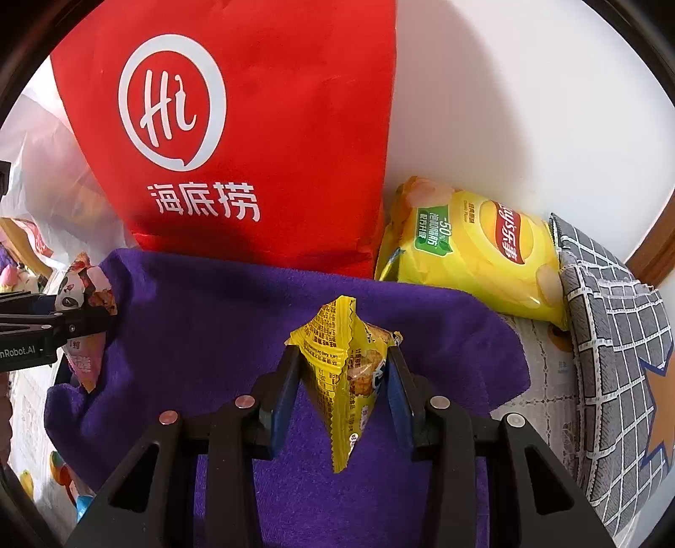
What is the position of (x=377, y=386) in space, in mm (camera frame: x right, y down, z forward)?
(14, 40, 98)

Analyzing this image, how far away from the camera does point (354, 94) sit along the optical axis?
77mm

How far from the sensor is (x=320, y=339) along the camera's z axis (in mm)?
95

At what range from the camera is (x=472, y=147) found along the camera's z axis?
7.44 inches

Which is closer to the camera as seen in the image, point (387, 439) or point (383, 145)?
point (383, 145)

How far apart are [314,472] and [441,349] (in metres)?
0.108

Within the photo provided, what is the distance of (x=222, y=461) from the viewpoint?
0.047 meters

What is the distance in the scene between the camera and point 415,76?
14.9 cm

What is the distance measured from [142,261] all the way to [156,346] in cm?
8.0

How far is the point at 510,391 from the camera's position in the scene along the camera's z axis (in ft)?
0.428

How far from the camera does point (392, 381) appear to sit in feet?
0.302

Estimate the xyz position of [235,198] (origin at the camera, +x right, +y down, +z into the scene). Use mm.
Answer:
(-59, -49, 130)

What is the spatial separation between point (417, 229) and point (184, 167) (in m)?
0.155

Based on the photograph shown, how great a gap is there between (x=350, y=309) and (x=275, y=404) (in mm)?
44

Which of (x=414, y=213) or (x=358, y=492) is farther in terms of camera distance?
(x=414, y=213)

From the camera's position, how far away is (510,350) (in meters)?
0.139

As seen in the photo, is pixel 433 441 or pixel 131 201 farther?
pixel 131 201

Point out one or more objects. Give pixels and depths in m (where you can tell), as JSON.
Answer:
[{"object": "grey checked cushion", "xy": [612, 337]}, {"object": "yellow snack packet", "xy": [346, 371], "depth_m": 0.087}]
